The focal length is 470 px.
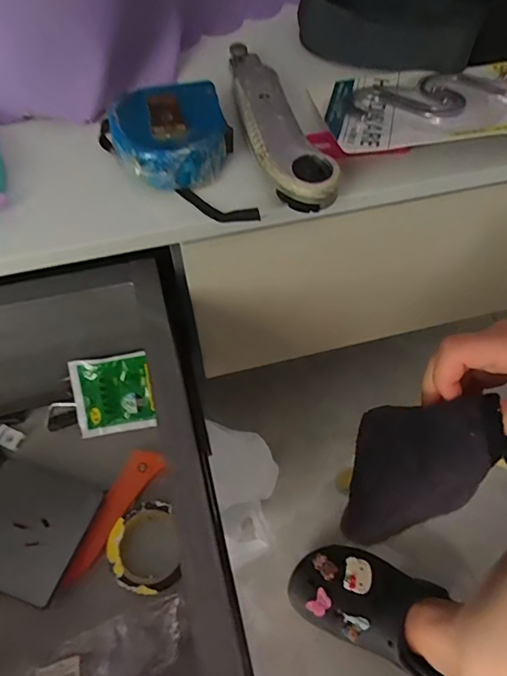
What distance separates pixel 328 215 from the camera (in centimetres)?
29.8

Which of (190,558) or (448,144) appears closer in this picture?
(448,144)

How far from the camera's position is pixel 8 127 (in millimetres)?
305

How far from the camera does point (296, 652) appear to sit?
57.4 centimetres

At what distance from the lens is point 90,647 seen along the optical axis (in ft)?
1.118

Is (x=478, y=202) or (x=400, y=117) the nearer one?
(x=400, y=117)

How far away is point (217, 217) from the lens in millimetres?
274

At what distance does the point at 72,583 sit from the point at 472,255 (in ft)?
1.369

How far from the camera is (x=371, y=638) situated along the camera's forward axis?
0.516 metres

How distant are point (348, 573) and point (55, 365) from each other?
0.412 meters

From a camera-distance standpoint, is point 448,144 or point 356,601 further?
point 356,601

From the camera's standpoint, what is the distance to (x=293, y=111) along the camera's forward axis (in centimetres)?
29.7

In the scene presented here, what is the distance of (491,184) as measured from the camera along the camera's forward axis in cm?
30.9

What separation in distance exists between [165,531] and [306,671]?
34.6 centimetres

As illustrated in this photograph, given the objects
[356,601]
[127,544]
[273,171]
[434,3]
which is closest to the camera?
[273,171]

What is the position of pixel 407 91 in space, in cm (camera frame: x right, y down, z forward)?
(10.1, -16.3, 30.6)

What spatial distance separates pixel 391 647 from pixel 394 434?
355 millimetres

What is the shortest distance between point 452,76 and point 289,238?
159mm

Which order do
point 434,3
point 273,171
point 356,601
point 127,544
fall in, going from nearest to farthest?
point 273,171 < point 434,3 < point 127,544 < point 356,601

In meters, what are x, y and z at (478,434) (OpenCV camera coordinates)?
(0.128, 0.055, 0.264)

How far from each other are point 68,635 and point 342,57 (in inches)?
18.43

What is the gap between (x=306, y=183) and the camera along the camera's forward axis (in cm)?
25.8

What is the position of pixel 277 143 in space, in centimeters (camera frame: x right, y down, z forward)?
(1.4, -11.4, 27.3)
